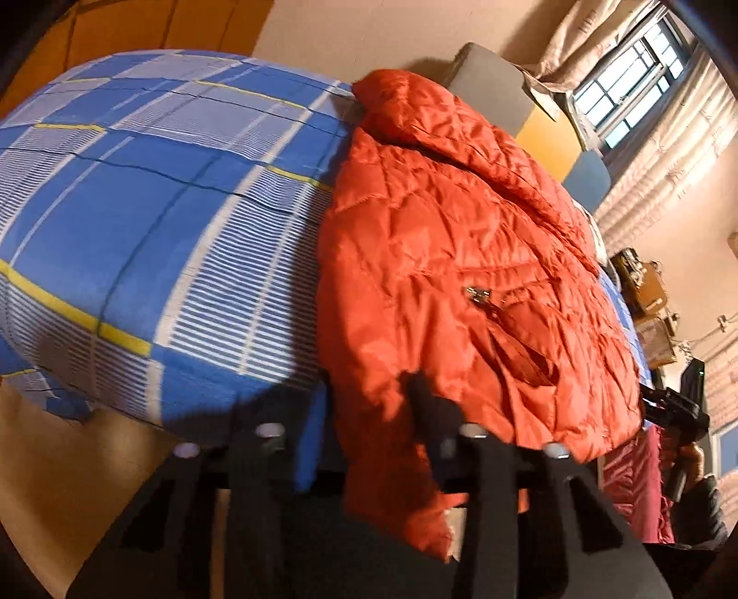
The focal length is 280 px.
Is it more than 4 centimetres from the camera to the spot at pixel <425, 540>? yes
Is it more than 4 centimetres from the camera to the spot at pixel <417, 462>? yes
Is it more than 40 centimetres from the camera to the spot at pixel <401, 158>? no
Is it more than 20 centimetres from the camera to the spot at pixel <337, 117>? yes
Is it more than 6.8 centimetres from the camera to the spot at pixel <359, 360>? yes
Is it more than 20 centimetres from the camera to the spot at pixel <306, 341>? no
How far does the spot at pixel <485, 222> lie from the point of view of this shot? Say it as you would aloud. twenty-two centimetres
